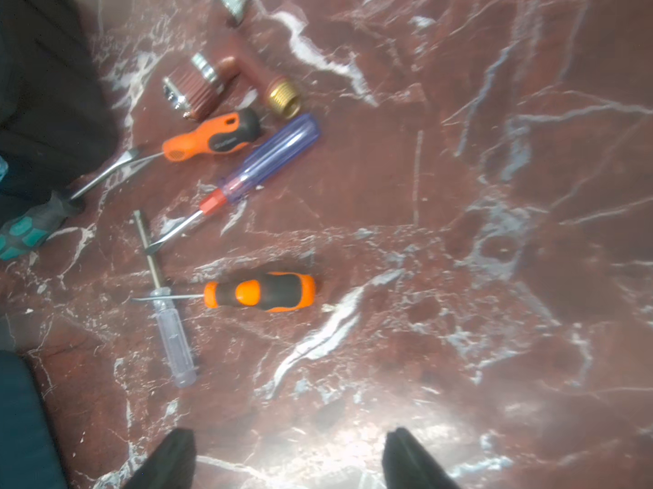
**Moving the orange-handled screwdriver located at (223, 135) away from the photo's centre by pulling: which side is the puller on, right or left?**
left

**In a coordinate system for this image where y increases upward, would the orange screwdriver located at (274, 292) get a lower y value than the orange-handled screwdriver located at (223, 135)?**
yes

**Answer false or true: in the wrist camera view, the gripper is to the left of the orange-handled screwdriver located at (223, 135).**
false

